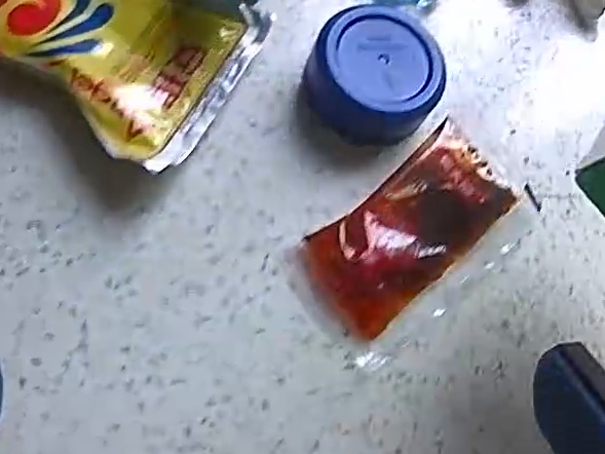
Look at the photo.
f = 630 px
After a pan to centre the yellow sauce packet at (148, 61) that stops halfway, on which side of centre does the yellow sauce packet at (148, 61) remain, left or right?
(A) left (B) right
A

Taking horizontal pixel position as a number rising toward the right, does the yellow sauce packet at (148, 61) score lower than the small blue cap at (376, 75)?
(A) yes (B) no
A

